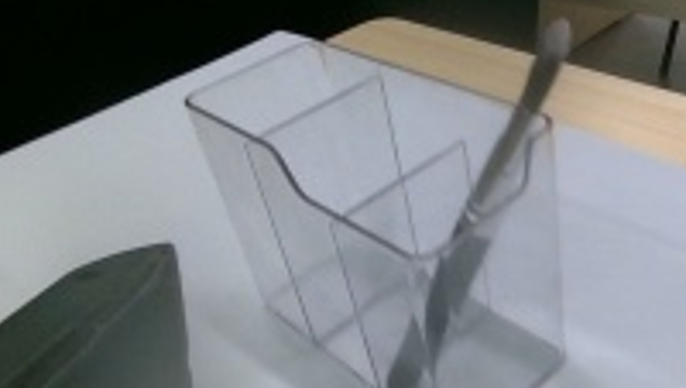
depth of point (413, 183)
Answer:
24.8 centimeters
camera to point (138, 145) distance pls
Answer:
50.2 centimeters
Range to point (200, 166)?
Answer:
46.0 centimeters
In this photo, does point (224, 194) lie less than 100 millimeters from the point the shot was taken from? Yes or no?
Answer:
no
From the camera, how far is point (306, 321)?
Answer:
29.8 centimeters
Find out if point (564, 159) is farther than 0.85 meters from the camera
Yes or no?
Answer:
no
